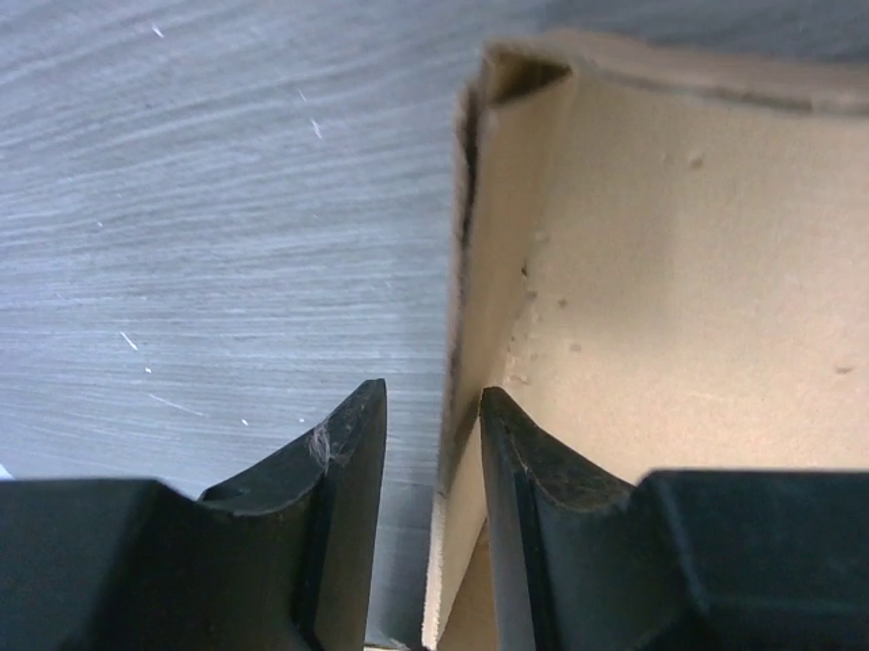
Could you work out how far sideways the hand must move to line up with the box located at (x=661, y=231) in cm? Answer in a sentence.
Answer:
Laterally, the box lies away from the gripper tips by 6 cm right.
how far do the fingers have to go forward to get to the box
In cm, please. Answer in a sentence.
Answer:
Along the gripper's pointing direction, the box lies ahead of the fingertips by 2 cm.
